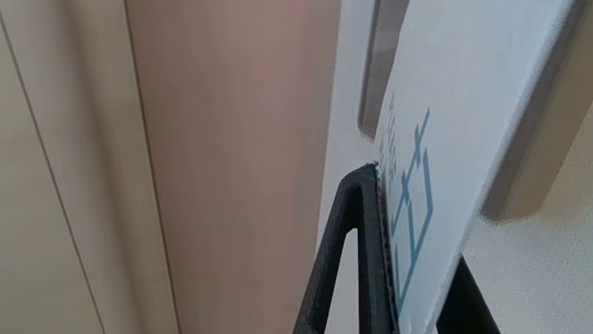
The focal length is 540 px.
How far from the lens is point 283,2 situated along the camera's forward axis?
0.310 metres

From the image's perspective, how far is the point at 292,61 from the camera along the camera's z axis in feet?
1.057

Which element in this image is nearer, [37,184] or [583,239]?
[583,239]

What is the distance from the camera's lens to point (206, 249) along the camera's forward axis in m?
0.576

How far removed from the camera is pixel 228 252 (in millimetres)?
527

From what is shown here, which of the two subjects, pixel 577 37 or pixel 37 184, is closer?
pixel 577 37

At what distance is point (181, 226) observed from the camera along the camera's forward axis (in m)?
0.624

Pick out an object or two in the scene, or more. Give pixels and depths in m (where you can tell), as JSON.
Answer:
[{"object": "sign", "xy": [461, 113]}, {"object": "lock plate", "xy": [578, 78], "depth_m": 0.134}]

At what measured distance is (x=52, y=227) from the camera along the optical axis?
536mm

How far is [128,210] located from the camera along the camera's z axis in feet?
2.060

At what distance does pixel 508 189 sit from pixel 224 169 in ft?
1.065

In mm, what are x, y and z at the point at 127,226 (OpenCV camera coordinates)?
(-197, 71, 632)

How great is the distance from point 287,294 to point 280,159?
13.5cm

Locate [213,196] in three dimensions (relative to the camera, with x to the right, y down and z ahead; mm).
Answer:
(-78, 29, 506)

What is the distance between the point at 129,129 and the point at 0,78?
162mm

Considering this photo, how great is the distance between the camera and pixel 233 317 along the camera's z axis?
58.2cm

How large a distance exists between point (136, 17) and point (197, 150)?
0.442 feet

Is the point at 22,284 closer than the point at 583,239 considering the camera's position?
No
